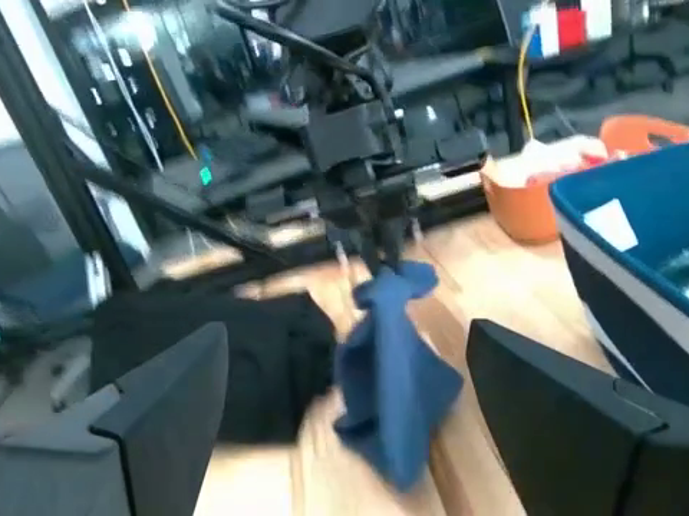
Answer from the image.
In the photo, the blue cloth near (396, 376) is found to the right of the gripper.
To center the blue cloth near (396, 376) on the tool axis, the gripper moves 2 in right and 5 in down.
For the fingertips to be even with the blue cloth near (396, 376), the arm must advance 6 in.
